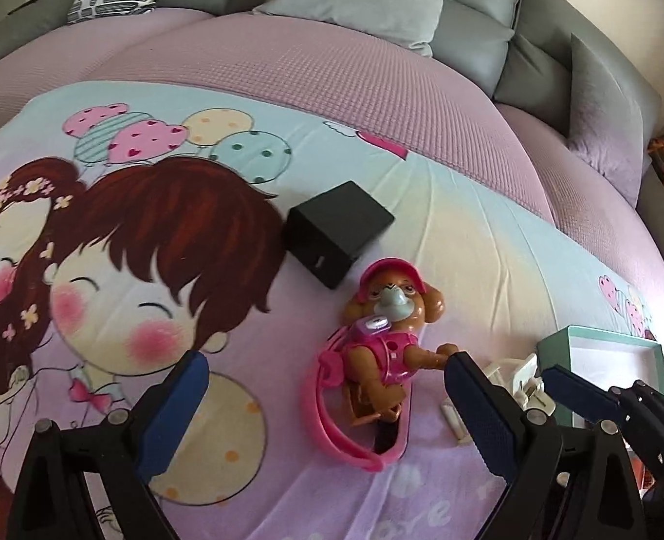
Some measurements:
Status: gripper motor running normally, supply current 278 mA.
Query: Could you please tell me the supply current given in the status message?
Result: It is 278 mA.
Query: How far does the black charger at pixel (337, 233) lie from the point of view of this shot? In cm, please.
Result: About 14.5 cm.
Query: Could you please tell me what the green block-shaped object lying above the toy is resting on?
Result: The block is actually black, and it is resting on the printed cloth.
Query: Point (442, 116) vs the white hair clip at pixel (520, 374), which is nearer the lens?
Result: The white hair clip at pixel (520, 374).
Query: Give the 3D distance separating the white hair clip at pixel (520, 374) and the pink cover at pixel (350, 81). In cm, please.
Result: About 36.3 cm.
Query: I need to know which is nearer the camera, the pink cover at pixel (350, 81) or the cartoon-print cloth at pixel (97, 277).
Result: The cartoon-print cloth.
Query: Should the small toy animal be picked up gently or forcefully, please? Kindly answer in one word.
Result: Gently
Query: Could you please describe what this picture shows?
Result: A robot gripper is held over a cartoon-print cloth on which a brown toy animal in pink, a black block and a few other small items are lying, with a sofa behind.
